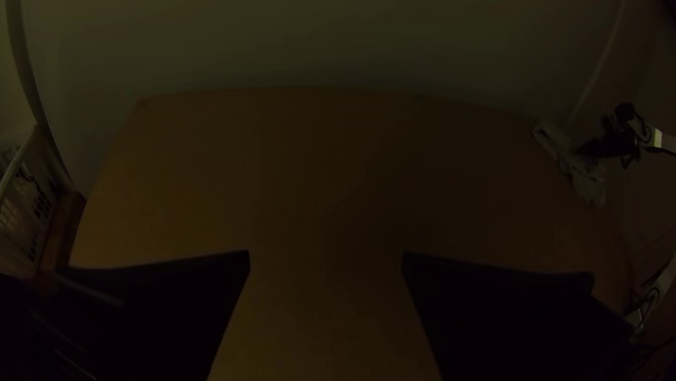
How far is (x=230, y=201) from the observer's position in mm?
293

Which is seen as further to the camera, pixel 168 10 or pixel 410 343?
pixel 168 10

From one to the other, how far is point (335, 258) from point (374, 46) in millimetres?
405

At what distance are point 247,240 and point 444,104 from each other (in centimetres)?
53.1

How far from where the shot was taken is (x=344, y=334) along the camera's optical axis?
216mm

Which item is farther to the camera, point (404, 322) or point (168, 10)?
point (168, 10)

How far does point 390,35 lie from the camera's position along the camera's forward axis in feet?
1.427

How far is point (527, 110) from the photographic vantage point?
2.186 ft

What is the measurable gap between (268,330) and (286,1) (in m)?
0.468

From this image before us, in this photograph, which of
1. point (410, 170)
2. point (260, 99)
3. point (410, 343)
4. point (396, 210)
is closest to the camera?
point (410, 343)

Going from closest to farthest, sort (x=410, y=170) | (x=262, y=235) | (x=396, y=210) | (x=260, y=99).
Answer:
(x=262, y=235) < (x=396, y=210) < (x=410, y=170) < (x=260, y=99)

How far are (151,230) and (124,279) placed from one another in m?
0.267

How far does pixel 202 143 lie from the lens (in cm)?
35.2

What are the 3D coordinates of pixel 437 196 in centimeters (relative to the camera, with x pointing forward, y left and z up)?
(35.3, -14.3, -0.9)

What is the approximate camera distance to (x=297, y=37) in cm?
40.8

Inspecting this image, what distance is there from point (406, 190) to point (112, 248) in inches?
15.45

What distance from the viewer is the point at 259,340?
198 millimetres

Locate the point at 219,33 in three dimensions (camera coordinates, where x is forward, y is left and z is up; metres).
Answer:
(0.359, 0.204, 0.277)

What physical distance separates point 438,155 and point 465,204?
107mm

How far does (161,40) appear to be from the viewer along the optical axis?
1.073 feet

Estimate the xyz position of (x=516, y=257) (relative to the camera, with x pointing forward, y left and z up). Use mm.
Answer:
(302, -260, -96)

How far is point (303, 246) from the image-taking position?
10.67 inches

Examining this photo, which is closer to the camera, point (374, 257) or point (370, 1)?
point (374, 257)
